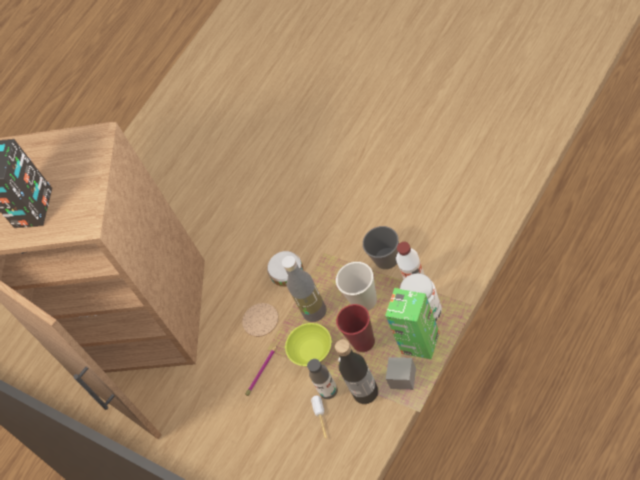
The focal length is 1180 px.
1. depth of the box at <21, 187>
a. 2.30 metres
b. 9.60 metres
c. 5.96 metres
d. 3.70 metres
a
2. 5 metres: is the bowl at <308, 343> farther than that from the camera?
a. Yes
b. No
b
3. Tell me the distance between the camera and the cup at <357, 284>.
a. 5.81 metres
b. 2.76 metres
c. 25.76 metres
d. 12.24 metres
b
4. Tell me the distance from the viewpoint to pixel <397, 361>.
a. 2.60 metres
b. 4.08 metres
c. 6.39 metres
a
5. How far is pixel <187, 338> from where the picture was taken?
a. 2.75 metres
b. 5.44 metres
a
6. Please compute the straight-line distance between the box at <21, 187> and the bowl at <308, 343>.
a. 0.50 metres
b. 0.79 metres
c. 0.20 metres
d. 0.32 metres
b
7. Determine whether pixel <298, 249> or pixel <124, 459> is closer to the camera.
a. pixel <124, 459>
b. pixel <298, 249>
a
